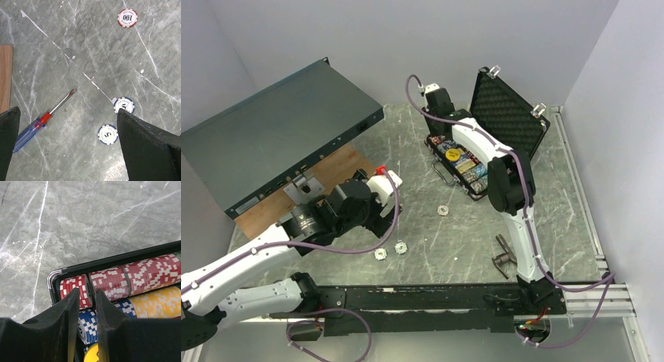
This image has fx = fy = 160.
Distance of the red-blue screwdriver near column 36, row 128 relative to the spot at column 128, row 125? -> Roughly 25.9 centimeters in a straight line.
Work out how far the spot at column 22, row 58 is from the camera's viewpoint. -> It's about 36.2 centimeters away.
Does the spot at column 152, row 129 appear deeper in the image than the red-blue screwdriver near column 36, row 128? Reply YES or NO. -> NO
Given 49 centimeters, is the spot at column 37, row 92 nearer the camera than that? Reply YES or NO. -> YES
